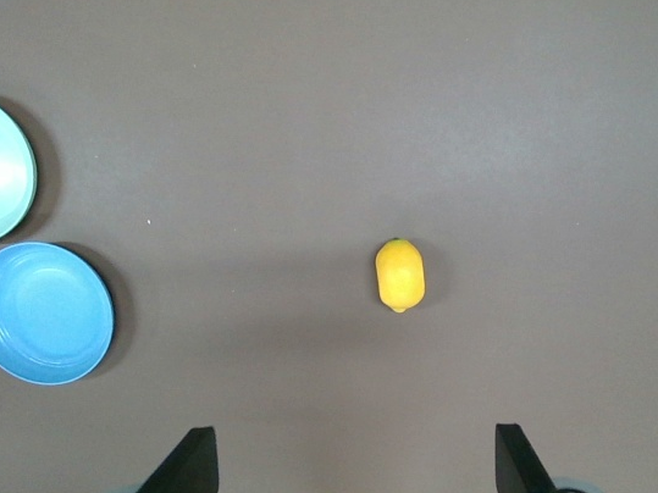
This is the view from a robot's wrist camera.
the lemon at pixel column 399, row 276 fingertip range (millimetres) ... 391
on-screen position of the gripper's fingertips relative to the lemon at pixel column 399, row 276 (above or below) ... below
